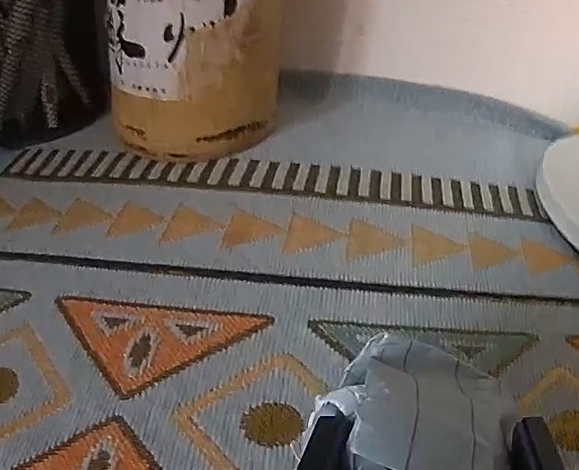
How far away does point 335,15 sit from the point where this was shot in meters? -> ~0.305m
Depth reading at point 146,180 in meters? -> ~0.255m
Tell me the distance from the viewpoint to point 561,279. Answer in meters. -> ~0.208m
Give me the depth of point 64,213. Answer in meters. -> ~0.233m
Need depth of point 564,445 from the camera. Answer in meters. -> ~0.144m
Let me know the depth of point 186,18. Answer in meters. -> ~0.223m
Determine the distance from point 561,279 to point 186,18. Answer in meters. -> ~0.201m
0.2m — is point 453,448 closer than that to the camera? -> Yes
